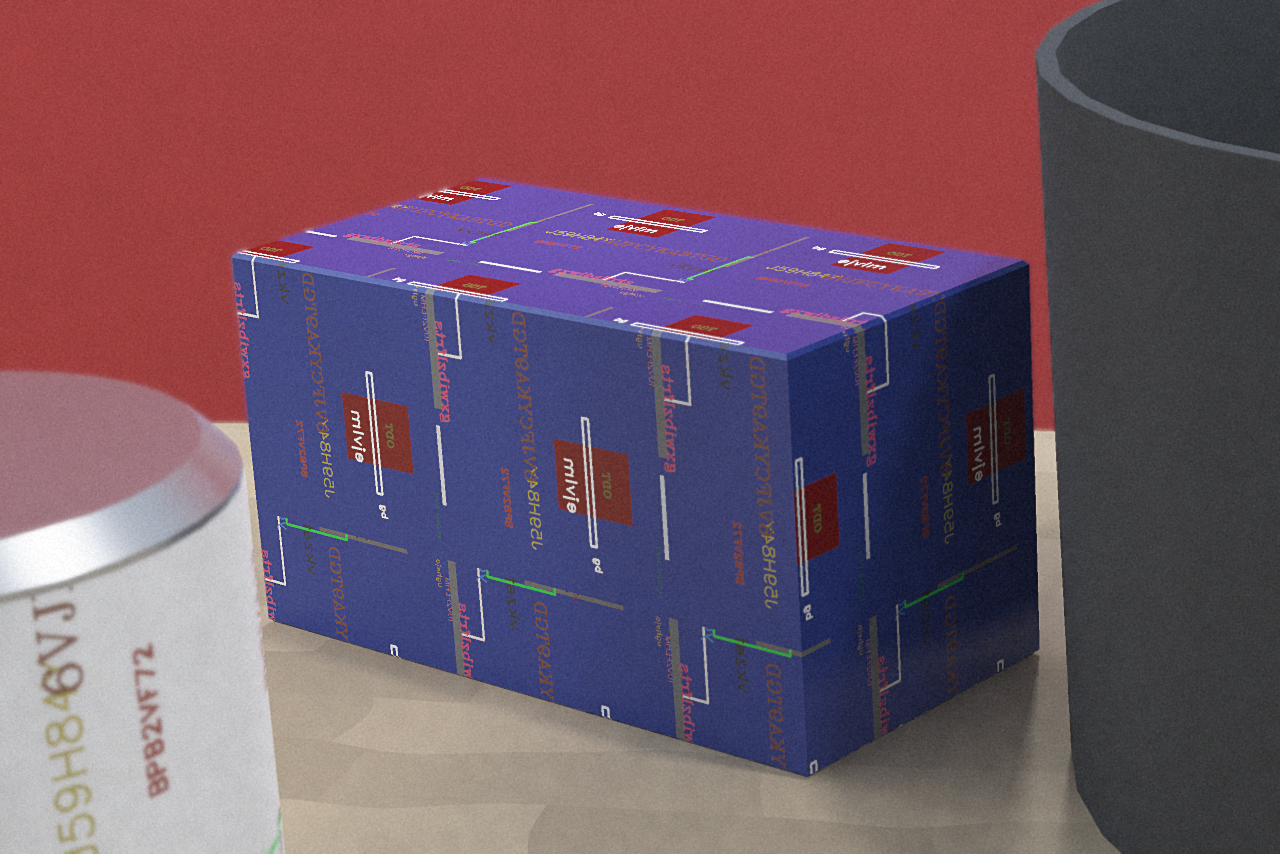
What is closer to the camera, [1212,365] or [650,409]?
[1212,365]

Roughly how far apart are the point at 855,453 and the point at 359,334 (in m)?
0.099

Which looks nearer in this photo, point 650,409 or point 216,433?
point 216,433

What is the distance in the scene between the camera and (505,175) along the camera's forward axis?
2.955 metres

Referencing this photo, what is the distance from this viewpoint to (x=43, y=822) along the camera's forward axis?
322mm

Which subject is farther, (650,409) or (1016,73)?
(1016,73)

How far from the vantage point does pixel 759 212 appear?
9.633 ft

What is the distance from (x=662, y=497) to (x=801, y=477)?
0.095 ft

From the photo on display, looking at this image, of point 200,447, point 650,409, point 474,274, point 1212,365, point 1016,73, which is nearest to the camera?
point 200,447

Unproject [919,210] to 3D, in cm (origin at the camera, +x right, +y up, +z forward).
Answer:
(25.3, 19.6, 291.7)

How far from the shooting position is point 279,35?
2.940 meters

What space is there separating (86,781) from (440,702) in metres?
0.237

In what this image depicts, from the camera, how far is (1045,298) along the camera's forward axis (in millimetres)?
2928

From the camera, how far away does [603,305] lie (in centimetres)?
53.1

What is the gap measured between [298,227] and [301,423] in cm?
243.5

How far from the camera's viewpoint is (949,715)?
1.773ft

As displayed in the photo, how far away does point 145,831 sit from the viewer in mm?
330

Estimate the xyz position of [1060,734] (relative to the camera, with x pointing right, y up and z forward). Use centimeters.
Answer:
(6.9, -5.1, 53.0)

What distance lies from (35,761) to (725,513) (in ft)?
0.686

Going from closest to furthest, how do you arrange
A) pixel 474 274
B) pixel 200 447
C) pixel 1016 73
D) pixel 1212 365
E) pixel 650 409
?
1. pixel 200 447
2. pixel 1212 365
3. pixel 650 409
4. pixel 474 274
5. pixel 1016 73

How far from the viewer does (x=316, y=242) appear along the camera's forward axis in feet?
1.917

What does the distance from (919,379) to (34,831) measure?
0.765 feet

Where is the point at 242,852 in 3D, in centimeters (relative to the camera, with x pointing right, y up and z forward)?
(-4.3, -4.6, 34.5)
